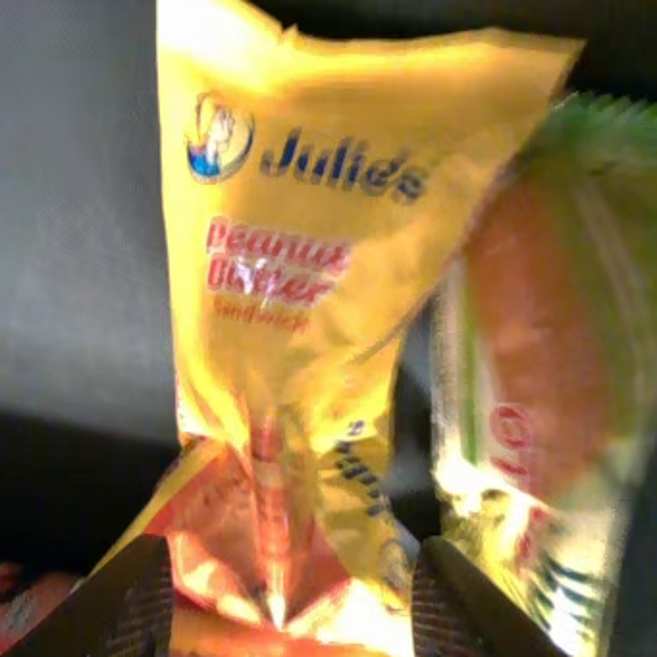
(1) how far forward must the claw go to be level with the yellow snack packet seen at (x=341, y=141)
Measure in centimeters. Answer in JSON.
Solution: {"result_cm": 2.7}
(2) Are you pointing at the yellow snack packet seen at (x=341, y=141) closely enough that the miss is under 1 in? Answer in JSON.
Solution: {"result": false}
